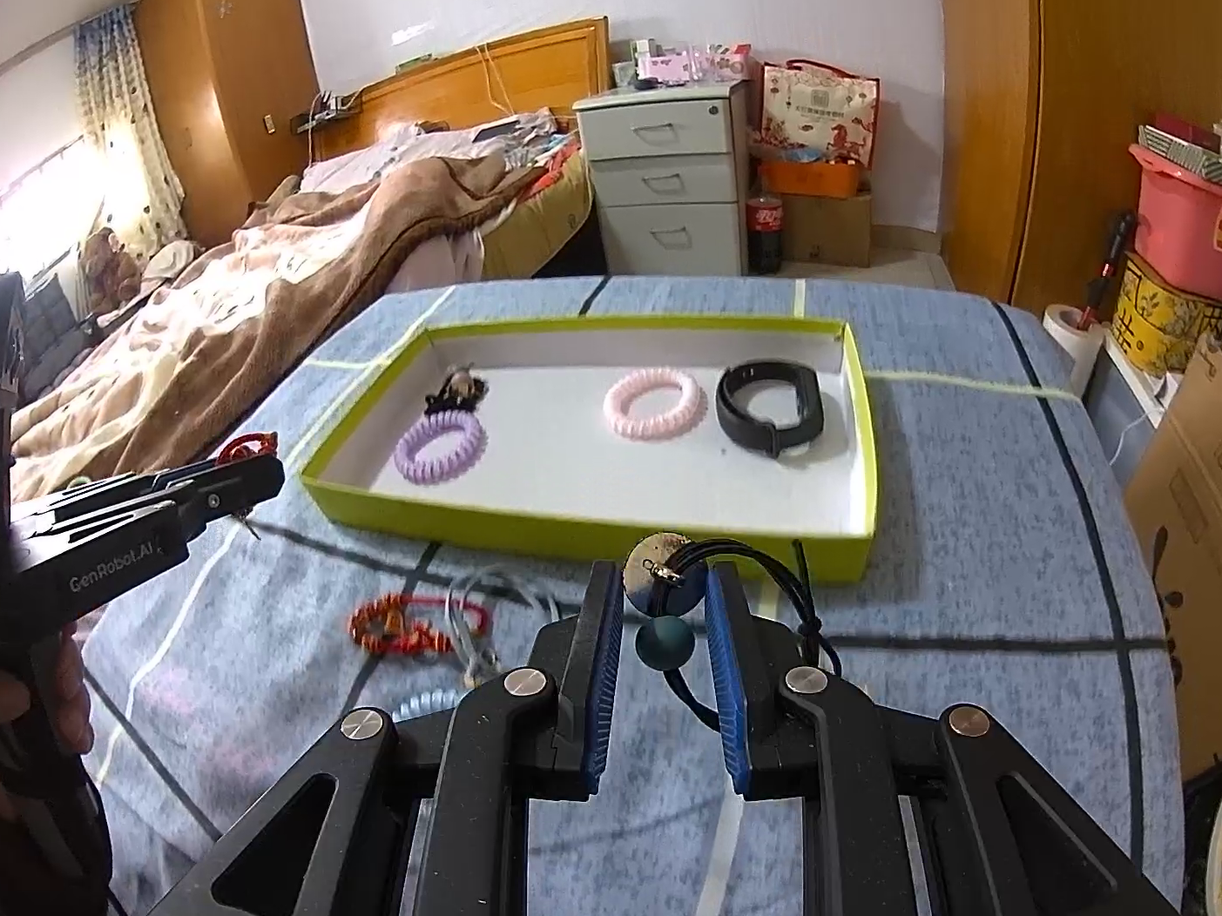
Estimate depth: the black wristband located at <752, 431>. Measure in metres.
Approximately 0.246 m.
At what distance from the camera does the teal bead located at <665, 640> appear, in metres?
Approximately 0.114 m.
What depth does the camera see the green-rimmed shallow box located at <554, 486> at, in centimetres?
Approximately 25.4 cm.
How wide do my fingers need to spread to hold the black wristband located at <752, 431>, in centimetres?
Approximately 5.0 cm.
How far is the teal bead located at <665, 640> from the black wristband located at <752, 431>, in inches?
Approximately 5.8 in.
